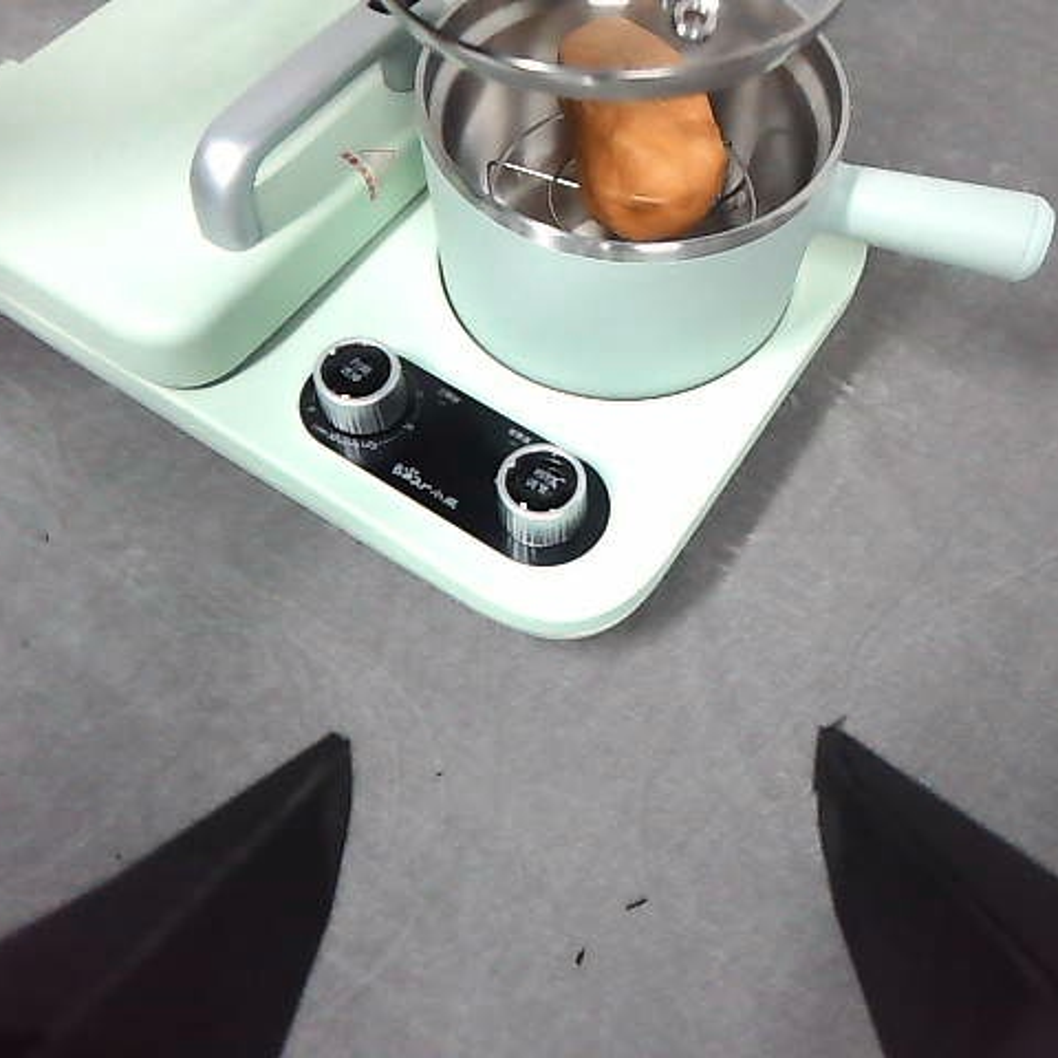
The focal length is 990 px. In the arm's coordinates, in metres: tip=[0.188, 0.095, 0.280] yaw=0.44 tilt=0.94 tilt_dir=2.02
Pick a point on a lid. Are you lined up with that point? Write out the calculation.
Lid: pixel (609, 40)
Going straight down, the gripper lands at: (588, 1019)
Error right in the image: about 0.007 m
Error up in the image: about 0.304 m
Image right, in the arm's axes = (cos(yaw), sin(yaw)) = (cos(0.44), sin(0.44)) = (0.905, 0.426)
Image up, in the arm's axes = (-sin(yaw), cos(yaw)) = (-0.426, 0.905)
Move = error right * image right + error up * image up = 0.007 * (0.905, 0.426) + 0.304 * (-0.426, 0.905) = (-0.123, 0.278) m
New position = tip + move = (0.188, 0.095) + (-0.123, 0.278) = (0.065, 0.373) m
Length of the move = sqrt((-0.123)^2 + 0.278^2) = 0.304 m
Lined up (within 0.02 m)? 0.304 >= 0.02, so no
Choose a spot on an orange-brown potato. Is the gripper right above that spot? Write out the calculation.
Orange-brown potato: pixel (642, 137)
Going straight down, the gripper lands at: (588, 1019)
Error right in the image: about 0.020 m
Error up in the image: about 0.267 m
Image right, in the arm's axes = (cos(yaw), sin(yaw)) = (cos(0.44), sin(0.44)) = (0.905, 0.426)
Image up, in the arm's axes = (-sin(yaw), cos(yaw)) = (-0.426, 0.905)
Move = error right * image right + error up * image up = 0.020 * (0.905, 0.426) + 0.267 * (-0.426, 0.905) = (-0.096, 0.250) m
New position = tip + move = (0.188, 0.095) + (-0.096, 0.250) = (0.092, 0.345) m
Length of the move = sqrt((-0.096)^2 + 0.250^2) = 0.268 m
Lined up (within 0.02 m)? 0.268 >= 0.02, so no
